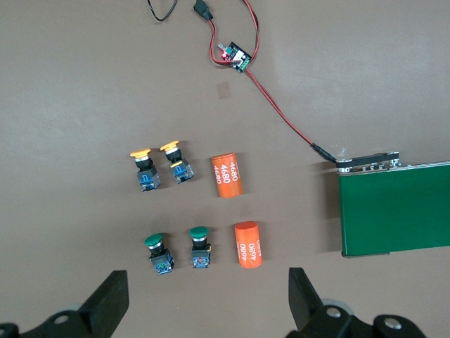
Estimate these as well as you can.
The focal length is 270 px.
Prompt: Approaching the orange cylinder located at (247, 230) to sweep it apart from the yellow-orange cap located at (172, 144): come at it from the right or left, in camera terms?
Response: left

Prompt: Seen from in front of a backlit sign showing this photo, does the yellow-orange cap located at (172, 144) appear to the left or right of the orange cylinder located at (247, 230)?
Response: left

